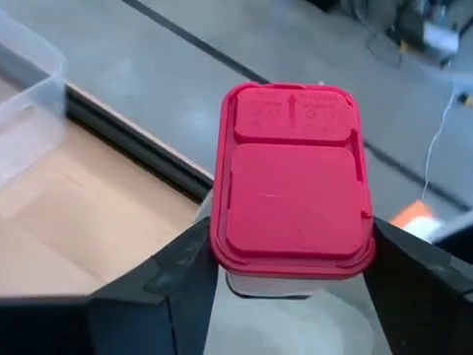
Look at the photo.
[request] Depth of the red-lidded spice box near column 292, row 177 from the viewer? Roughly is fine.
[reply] The camera is separated from the red-lidded spice box near column 292, row 177 by 9 centimetres.
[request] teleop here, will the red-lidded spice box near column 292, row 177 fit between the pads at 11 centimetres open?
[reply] Yep
